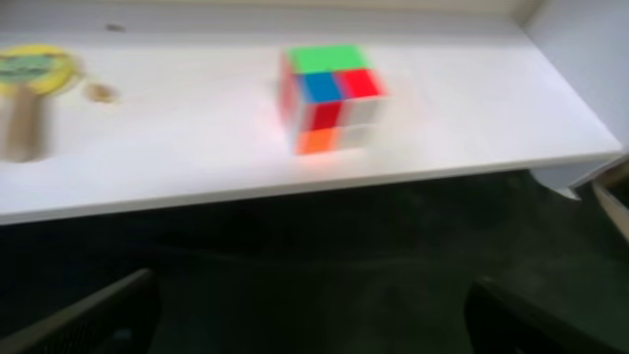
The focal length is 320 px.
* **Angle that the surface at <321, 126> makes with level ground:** 89 degrees
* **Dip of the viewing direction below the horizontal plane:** 56 degrees
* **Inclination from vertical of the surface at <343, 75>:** 90 degrees
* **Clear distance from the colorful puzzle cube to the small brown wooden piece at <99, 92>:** 11.5 cm
